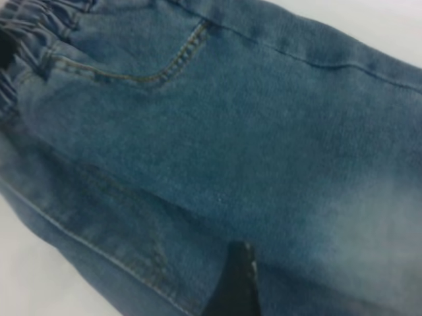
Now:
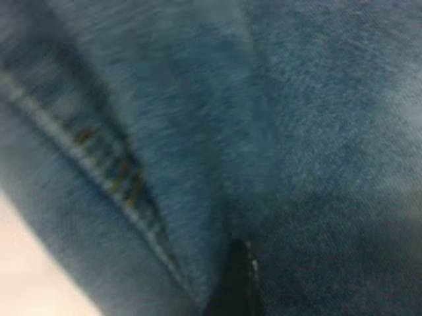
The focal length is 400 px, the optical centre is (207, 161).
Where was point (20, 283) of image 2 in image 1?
out of view
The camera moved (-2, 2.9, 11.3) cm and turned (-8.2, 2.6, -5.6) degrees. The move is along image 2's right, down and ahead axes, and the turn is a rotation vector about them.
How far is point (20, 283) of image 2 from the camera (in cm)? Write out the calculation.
Same point in image 1: out of view, so can't triangulate
Depth ≈ 12.4 cm
